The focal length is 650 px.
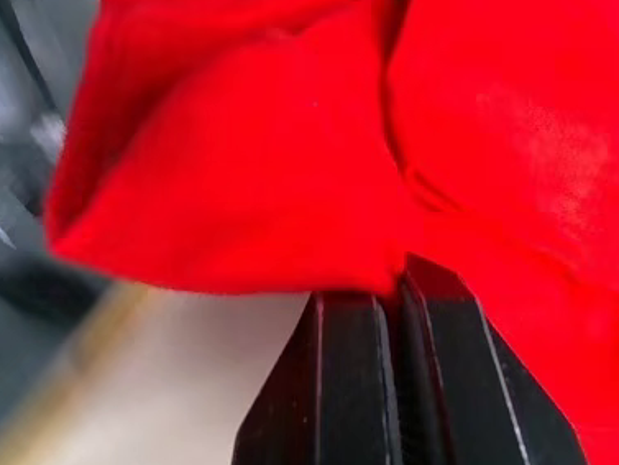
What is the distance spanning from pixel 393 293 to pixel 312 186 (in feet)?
0.053

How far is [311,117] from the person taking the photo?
0.278 ft

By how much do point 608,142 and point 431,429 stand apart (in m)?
0.095

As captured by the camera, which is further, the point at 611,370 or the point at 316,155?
the point at 611,370

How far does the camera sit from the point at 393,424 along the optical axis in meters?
0.063

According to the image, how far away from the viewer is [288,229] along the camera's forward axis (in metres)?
0.078

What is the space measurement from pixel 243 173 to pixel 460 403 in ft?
0.120

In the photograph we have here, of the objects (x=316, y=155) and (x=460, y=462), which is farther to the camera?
(x=316, y=155)

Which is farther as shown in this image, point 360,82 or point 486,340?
point 360,82

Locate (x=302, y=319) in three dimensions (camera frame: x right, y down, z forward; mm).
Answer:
(-1, 10, 74)

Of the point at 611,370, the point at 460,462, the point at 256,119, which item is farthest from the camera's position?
the point at 611,370

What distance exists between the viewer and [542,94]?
125 millimetres

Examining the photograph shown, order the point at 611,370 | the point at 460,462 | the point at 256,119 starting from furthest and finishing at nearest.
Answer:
the point at 611,370 > the point at 256,119 > the point at 460,462

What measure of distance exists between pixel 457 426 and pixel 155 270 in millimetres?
40

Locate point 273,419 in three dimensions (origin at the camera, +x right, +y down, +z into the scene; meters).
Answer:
(-0.004, 0.019, 0.065)

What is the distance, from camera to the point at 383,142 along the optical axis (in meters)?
0.106

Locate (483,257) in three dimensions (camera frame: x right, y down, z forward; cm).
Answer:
(3.1, 0.5, 11.5)

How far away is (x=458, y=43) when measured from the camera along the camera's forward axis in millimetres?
120

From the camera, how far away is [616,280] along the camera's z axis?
127 mm

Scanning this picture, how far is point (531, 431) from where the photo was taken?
2.47 inches

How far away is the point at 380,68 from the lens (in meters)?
0.113
